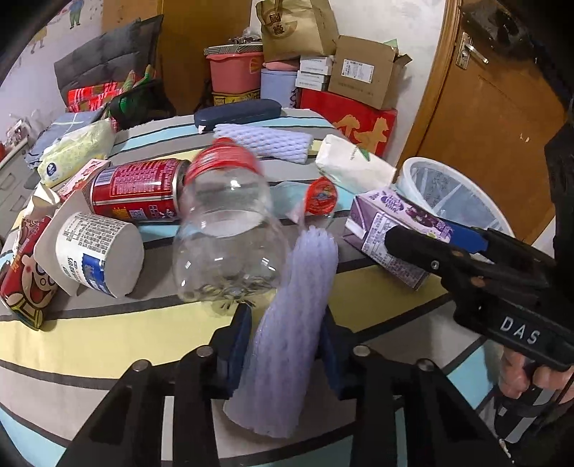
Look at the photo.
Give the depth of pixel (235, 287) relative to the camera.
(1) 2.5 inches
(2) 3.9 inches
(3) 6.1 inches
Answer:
(2)
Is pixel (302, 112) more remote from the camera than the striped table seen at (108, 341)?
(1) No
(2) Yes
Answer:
(2)
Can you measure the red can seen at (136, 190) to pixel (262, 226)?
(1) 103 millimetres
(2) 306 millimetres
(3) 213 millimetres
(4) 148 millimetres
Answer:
(1)
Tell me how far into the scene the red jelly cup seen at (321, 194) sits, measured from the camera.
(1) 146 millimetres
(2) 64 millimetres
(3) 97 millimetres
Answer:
(1)
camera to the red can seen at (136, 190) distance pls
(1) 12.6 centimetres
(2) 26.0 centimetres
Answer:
(1)
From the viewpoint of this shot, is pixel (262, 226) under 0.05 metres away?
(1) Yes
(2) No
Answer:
(2)
